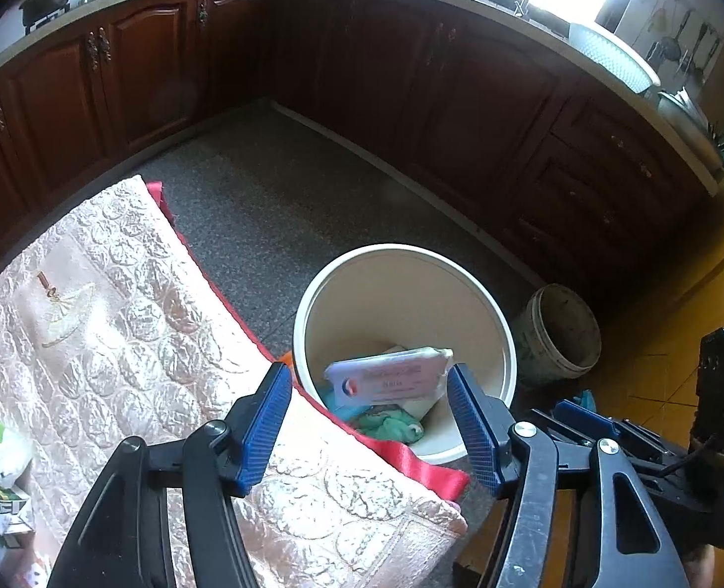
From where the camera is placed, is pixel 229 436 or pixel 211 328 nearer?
pixel 229 436

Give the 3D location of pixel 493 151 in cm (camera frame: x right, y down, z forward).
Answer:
(41.8, -45.9, 84.3)

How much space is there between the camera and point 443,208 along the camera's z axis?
1.13 metres

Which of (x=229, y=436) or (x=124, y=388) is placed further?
(x=124, y=388)

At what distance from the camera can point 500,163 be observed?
85.6cm

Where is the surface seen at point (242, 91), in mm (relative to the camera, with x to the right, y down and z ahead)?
(-573, -962, 1146)

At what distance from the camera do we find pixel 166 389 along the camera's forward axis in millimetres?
161

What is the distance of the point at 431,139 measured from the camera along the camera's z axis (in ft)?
3.17

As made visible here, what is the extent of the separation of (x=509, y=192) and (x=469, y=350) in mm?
721

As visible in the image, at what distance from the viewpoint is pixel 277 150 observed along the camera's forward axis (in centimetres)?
116.7

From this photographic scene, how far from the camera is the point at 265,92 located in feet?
4.09

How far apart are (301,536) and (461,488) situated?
3.89 inches

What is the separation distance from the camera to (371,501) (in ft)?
0.41

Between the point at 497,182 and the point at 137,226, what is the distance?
1.00 metres

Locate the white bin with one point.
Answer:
[507,363]

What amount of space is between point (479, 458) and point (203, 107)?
1.50m

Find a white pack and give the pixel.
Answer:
(390,377)

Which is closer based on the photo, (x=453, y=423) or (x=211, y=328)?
(x=211, y=328)

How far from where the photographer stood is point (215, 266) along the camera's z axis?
32.69 inches
